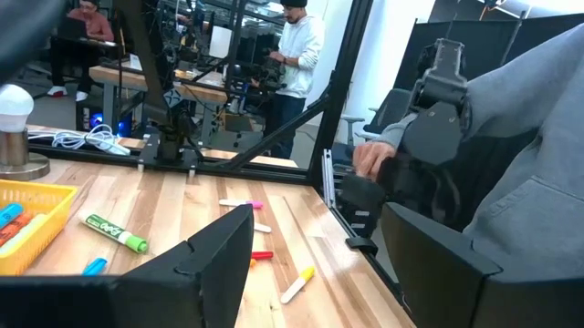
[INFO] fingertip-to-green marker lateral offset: Left 0.30 meters
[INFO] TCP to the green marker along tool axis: 0.27 meters
